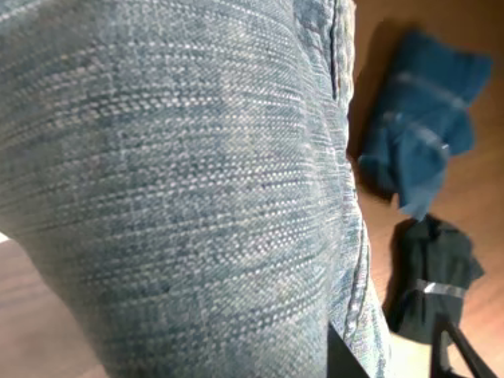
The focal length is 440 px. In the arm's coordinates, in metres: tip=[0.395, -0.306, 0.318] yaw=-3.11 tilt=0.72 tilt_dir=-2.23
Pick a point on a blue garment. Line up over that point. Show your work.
Blue garment: pixel (110, 71)
Spot straight below the gripper: (72, 242)
Gap right in the image ≈ -0.035 m (measured parallel to the ground, though from here the point appears right of the landing spot)
Gap up in the image ≈ 0.046 m
Image right, in the arm's axes = (cos(yaw), sin(yaw)) = (cos(-3.11), sin(-3.11)) = (-1.000, -0.032)
Image up, in the arm's axes = (-sin(yaw), cos(yaw)) = (0.032, -1.000)
Move = gap right · image right + gap up · image up = -0.035 · (-1.000, -0.032) + 0.046 · (0.032, -1.000) = (0.036, -0.045) m
Goal = tip + move = (0.395, -0.306) + (0.036, -0.045) = (0.431, -0.351) m
Length of the move = √(0.036² + (-0.045)²) = 0.058 m
Lined up already (within 0.02 m)? 0.058 ≥ 0.02, so no
